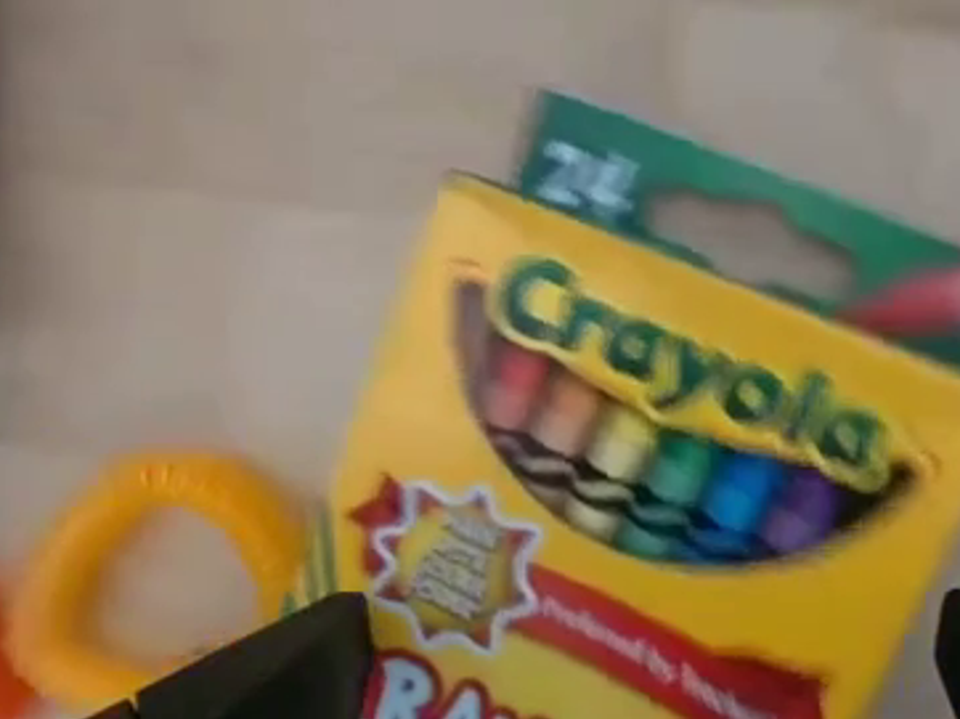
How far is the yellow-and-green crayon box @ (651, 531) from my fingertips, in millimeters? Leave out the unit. 16
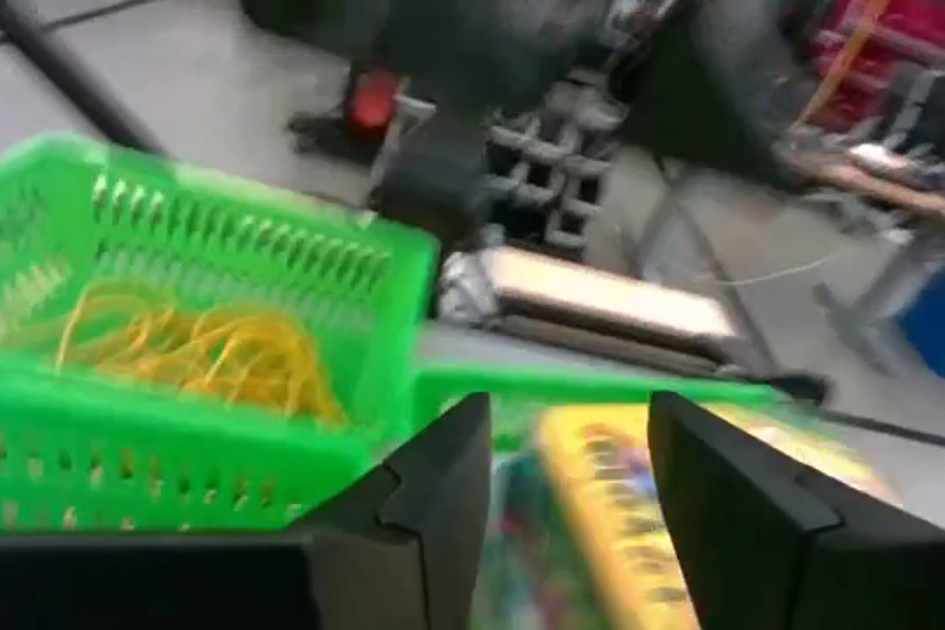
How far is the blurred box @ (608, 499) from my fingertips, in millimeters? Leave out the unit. 53
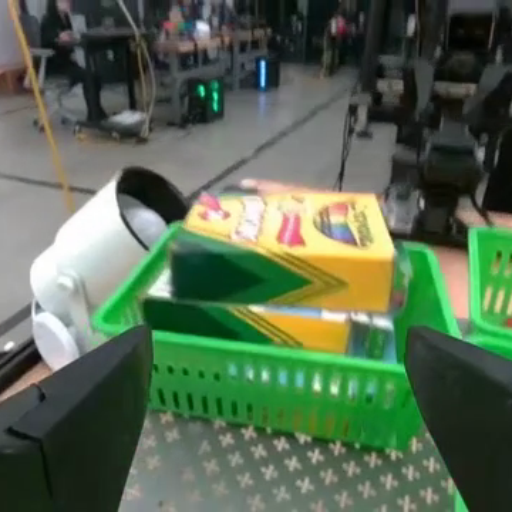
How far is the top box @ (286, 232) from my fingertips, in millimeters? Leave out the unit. 108
